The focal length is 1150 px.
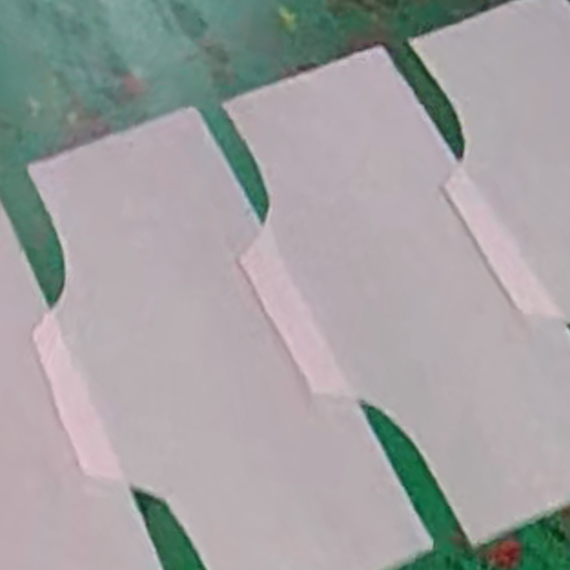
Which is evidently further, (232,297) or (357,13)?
(357,13)

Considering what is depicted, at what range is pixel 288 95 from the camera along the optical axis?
2.217 feet

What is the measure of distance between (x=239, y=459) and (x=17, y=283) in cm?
15.5

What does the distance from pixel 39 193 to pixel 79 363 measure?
10.8 centimetres

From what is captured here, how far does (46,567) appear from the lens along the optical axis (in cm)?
53.3

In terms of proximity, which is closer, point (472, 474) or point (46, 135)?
point (472, 474)

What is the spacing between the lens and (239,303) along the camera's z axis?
60.7cm

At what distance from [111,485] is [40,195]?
6.95 inches

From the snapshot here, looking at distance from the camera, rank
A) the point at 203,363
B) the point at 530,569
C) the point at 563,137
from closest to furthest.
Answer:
the point at 530,569 < the point at 203,363 < the point at 563,137

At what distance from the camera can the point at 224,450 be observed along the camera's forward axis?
56.2cm

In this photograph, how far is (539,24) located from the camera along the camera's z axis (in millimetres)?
703

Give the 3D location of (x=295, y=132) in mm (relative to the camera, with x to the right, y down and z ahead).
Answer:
(6, -87, 659)

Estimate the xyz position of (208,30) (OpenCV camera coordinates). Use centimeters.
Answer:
(-4.6, -15.2, 69.6)

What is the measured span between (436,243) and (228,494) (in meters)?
0.185

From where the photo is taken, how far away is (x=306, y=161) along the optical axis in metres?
0.648

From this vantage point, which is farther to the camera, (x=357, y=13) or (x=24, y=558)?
(x=357, y=13)

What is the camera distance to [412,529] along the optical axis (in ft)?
1.763

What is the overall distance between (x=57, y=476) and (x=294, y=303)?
152 millimetres

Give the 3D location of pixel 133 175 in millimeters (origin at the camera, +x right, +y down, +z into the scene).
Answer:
(-84, -60, 639)

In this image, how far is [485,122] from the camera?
66.3 centimetres

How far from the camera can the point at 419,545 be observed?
0.534 m

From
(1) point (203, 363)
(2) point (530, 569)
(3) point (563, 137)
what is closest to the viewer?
(2) point (530, 569)

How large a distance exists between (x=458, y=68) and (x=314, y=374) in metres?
0.220
